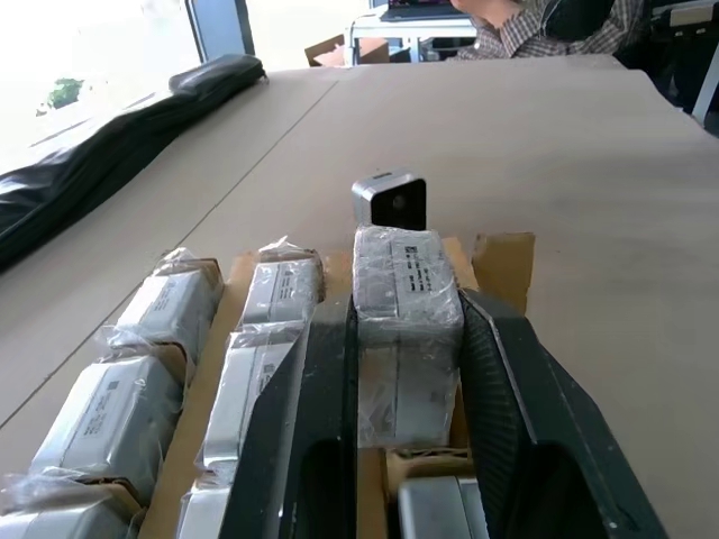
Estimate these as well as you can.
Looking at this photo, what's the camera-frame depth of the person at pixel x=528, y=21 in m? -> about 0.790m
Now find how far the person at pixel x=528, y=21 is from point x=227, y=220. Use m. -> about 0.751m
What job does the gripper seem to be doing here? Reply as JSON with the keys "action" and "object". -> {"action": "picking up or placing", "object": "plastic-wrapped silver item"}
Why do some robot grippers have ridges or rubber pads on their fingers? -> They add friction so that held objects are less likely to slip.
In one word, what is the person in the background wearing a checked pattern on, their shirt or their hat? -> Shirt
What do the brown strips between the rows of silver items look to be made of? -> Brown cardboard
